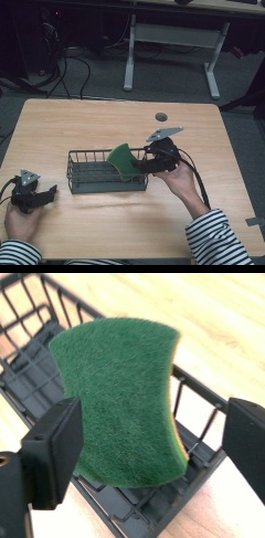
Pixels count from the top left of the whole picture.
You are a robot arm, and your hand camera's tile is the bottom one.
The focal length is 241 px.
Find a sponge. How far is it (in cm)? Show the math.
Location: (120, 400)
Opposite edges: (112, 319), (124, 487)
Apparent size = sqrt((124 - 112)^2 + (487 - 319)^2) = 168 px
Real size: about 10.1 cm
Distance = focal length * real size / apparent size = 241 * 10.1 / 168 = 14.5 cm
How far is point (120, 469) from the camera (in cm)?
14.6
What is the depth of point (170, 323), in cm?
31.2
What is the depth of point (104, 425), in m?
0.141
